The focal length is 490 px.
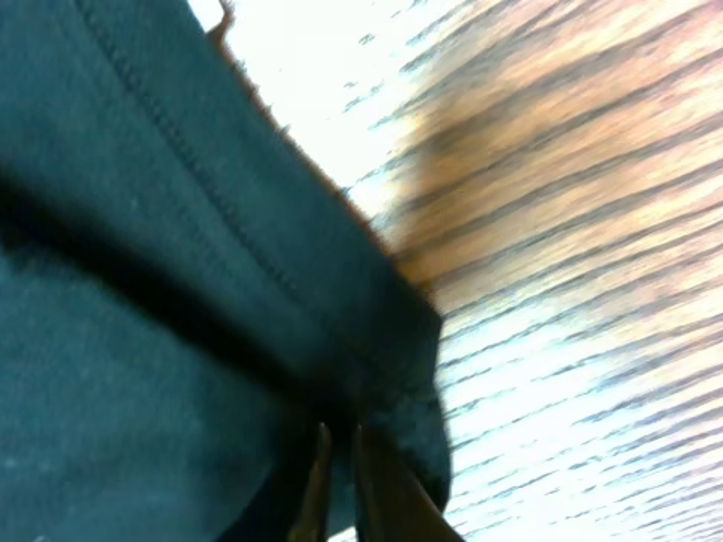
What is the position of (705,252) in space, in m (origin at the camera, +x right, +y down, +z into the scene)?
(0.070, -0.004, 0.102)

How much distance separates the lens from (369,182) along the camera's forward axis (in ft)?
0.334

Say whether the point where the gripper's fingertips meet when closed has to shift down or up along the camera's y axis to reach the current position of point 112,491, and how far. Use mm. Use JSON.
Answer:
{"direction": "down", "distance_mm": 23}

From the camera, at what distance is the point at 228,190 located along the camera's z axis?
0.336 ft

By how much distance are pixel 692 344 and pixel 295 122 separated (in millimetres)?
97

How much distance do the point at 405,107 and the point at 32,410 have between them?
4.43 inches

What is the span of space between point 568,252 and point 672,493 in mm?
66

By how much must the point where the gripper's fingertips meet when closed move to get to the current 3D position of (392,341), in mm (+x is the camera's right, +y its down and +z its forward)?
(11, -19, 16)

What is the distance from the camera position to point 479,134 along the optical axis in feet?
0.320

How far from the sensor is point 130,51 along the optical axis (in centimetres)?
9.5

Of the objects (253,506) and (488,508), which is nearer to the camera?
(253,506)

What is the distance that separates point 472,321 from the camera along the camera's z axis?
110 millimetres

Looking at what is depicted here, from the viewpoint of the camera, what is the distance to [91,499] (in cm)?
12.4

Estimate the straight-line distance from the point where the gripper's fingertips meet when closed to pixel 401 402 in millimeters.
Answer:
25

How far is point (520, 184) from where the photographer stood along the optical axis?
0.100 metres

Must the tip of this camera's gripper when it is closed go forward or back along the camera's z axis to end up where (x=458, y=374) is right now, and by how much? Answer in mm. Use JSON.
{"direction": "forward", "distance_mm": 19}

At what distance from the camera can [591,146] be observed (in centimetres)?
9.7

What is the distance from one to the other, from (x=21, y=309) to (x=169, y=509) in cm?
6.2

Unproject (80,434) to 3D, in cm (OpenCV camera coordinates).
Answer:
(-6.9, 4.0, 11.7)

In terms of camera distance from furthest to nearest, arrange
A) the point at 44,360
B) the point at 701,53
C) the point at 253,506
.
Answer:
the point at 44,360, the point at 701,53, the point at 253,506

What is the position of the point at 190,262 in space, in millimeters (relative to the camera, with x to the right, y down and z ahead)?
(-38, -2, 107)

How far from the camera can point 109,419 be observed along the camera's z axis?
116 mm

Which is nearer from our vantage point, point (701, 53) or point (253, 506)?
point (253, 506)

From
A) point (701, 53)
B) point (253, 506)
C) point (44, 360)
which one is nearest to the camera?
point (253, 506)

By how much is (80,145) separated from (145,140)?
0.047 feet

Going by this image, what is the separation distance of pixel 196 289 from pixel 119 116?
40 mm
